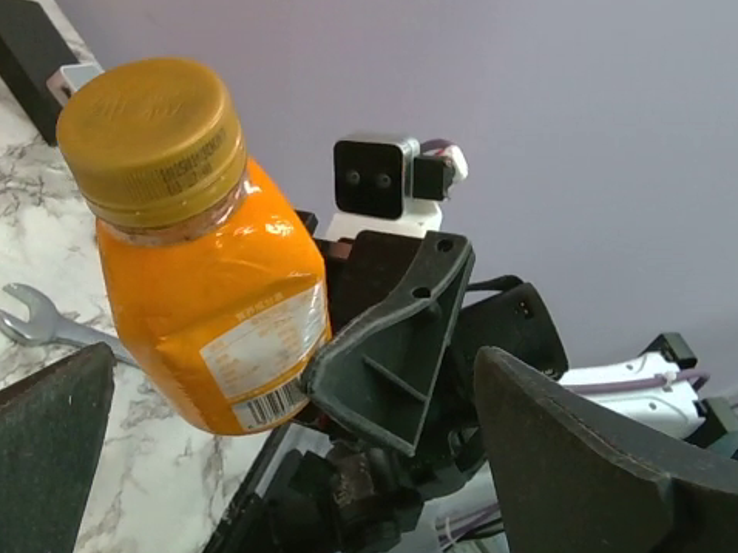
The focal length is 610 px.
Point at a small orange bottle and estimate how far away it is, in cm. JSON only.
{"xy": [213, 268], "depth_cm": 16.2}
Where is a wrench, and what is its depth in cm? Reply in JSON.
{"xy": [45, 326], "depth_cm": 44.6}
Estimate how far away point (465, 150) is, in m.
0.70
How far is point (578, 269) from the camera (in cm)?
71.6
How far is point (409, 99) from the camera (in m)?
0.70
